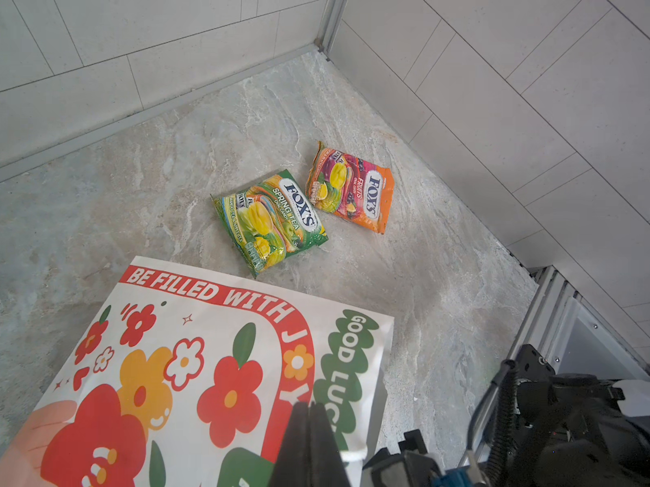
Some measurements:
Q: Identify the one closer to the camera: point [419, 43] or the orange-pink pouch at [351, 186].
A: That's the orange-pink pouch at [351, 186].
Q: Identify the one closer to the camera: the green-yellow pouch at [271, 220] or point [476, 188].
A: That's the green-yellow pouch at [271, 220].
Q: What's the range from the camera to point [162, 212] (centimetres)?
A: The camera is 39.3 cm from point [162, 212].
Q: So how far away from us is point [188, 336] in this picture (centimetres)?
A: About 17.0 cm from the camera.
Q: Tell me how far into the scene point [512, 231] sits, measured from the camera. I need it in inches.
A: Somewhere near 26.4 in.
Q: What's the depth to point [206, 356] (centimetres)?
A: About 15.8 cm.
